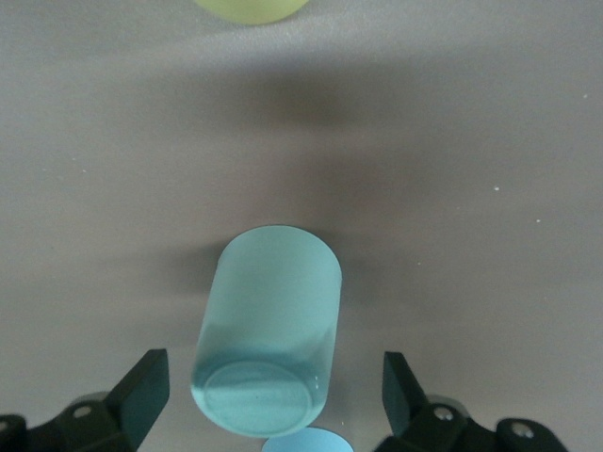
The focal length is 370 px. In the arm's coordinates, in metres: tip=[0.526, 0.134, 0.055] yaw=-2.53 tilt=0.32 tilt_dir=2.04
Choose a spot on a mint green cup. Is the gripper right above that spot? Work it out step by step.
Mint green cup: pixel (268, 340)
Where the gripper would land: (279, 360)
Error right in the picture ≈ -0.001 m
Error up in the picture ≈ 0.026 m
Picture right, in the arm's axes = (cos(yaw), sin(yaw)) = (cos(-2.53), sin(-2.53)) = (-0.819, -0.574)
Picture up, in the arm's axes = (-sin(yaw), cos(yaw)) = (0.574, -0.819)
Move = error right · picture right + error up · picture up = -0.001 · (-0.819, -0.574) + 0.026 · (0.574, -0.819) = (0.016, -0.021) m
Target = tip + move = (0.526, 0.134) + (0.016, -0.021) = (0.542, 0.113) m
Length of the move = √(0.016² + (-0.021)²) = 0.026 m
Lined up (within 0.02 m)? 0.026 ≥ 0.02, so no
